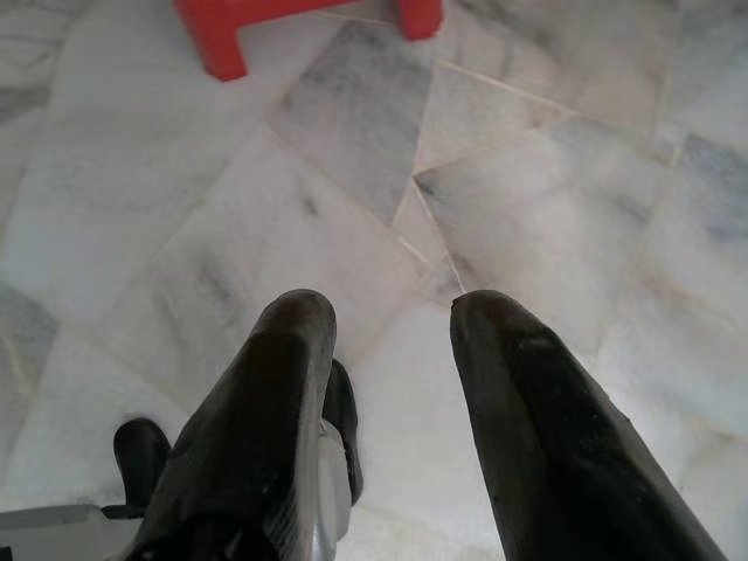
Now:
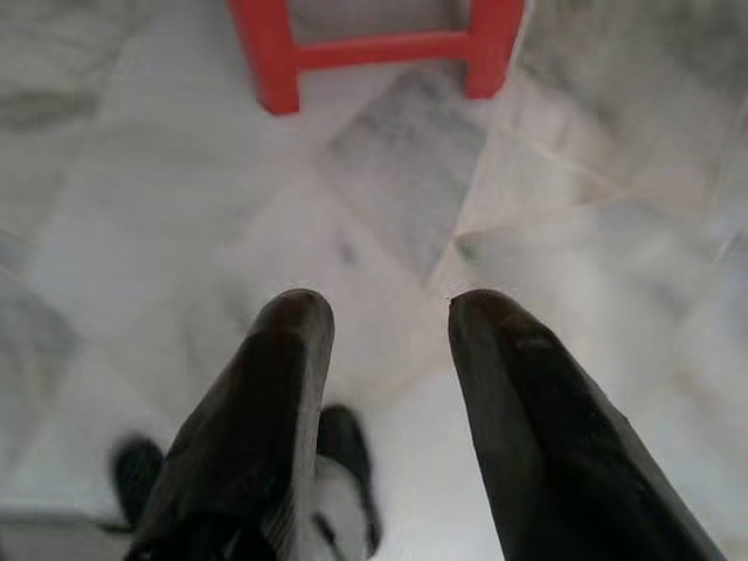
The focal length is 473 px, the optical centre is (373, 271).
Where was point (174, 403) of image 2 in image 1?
[159, 374]
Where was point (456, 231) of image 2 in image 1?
[414, 171]
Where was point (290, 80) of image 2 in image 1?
[229, 38]
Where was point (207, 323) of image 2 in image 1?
[181, 291]
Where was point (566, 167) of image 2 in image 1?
[513, 95]
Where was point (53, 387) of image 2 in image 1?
[38, 374]
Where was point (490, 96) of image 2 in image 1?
[430, 36]
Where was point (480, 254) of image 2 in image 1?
[440, 189]
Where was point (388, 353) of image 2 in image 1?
[362, 297]
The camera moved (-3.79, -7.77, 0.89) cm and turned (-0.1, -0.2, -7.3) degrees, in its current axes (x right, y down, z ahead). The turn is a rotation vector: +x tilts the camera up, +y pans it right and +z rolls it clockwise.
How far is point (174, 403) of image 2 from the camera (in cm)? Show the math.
Match in image 1: (159, 374)
Lens distortion: small
Without the rotation = (159, 374) rotated by (0.1, 0.2, 7.3) degrees = (150, 345)
Shift in y = 345 - 403 = -58 px
Pixels from centre = 345 - 271 = 74 px
Depth = (focal length * move down - pixels from centre * move ahead) / shift = (473 * (-7.77) - 74 * 0.89) / (-58) = (-3675.21 - 65.86) / (-58) = -3741.07 / (-58) = 64.5 cm
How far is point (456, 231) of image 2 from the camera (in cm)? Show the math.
Match in image 1: (414, 171)
Lens distortion: small
Without the rotation = (414, 171) rotated by (0.1, 0.2, 7.3) degrees = (428, 176)
Shift in y = 176 - 231 = -55 px
Pixels from centre = 176 - 271 = -95 px
Depth = (focal length * move down - pixels from centre * move ahead) / shift = (473 * (-7.77) - (-95) * 0.89) / (-55) = (-3675.21 - (-84.55)) / (-55) = -3590.66 / (-55) = 65.3 cm
